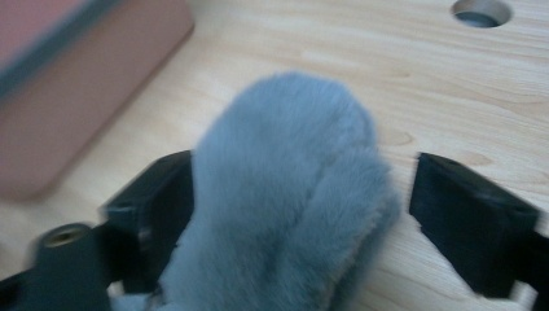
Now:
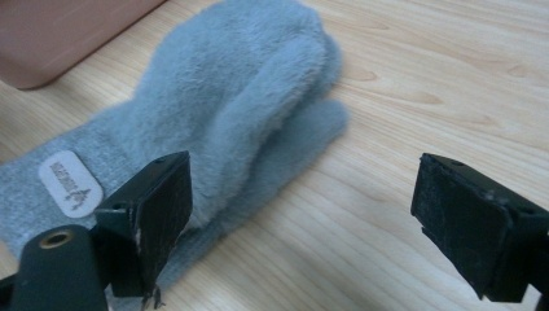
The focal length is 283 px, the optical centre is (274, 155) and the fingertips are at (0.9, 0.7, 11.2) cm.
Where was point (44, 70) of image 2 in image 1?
[40, 180]
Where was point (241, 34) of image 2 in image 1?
[280, 143]
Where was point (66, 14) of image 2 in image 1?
[58, 118]
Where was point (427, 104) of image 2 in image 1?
[477, 166]
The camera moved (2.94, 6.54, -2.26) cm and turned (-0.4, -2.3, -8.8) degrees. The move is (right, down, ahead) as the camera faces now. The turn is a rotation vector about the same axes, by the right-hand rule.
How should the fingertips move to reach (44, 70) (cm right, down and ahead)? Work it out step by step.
In image 1: (40, 180)
Lens distortion: small
Corrected for the turn = (40, 180) rotated by (0.4, 2.3, 8.8) degrees = (58, 143)
Disparity in y = 143 - 70 = 73 px
Pixels from centre = 143 - 155 = -12 px
Depth = (focal length · move down - pixels from centre · move ahead) / disparity = (283 · 6.54 - (-12) · (-2.26)) / 73 = (1850.82 - 27.12) / 73 = 1823.7 / 73 = 25.0 cm
Right of the camera ≈ -20.5 cm
Down from the camera ≈ -7.5 cm
From the fingertips = (right, down, depth) - fingertips = (-20.5, -7.5, 25.0) - (0.9, 0.7, 11.2) = (-21.4, -8.2, 13.8) cm
Between the fingers? no
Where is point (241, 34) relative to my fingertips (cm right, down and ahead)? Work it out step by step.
In image 1: (280, 143)
Lens distortion: small
Corrected for the turn = (280, 143) rotated by (0.4, 2.3, 8.8) degrees = (293, 143)
Disparity in y = 143 - 34 = 109 px
Pixels from centre = 143 - 155 = -12 px
Depth = (focal length · move down - pixels from centre · move ahead) / disparity = (283 · 6.54 - (-12) · (-2.26)) / 109 = (1850.82 - 27.12) / 109 = 1823.7 / 109 = 16.7 cm
Right of the camera = (x - centre x) · depth / focal length = (241 - 274) · 16.7 / 283 = -1.9 cm
Down from the camera = (y - centre y) · depth / focal length = (34 - 155) · 16.7 / 283 = -7.1 cm
From the fingertips = (right, down, depth) - fingertips = (-1.9, -7.1, 16.7) - (0.9, 0.7, 11.2) = (-2.8, -7.8, 5.5) cm
Between the fingers? no
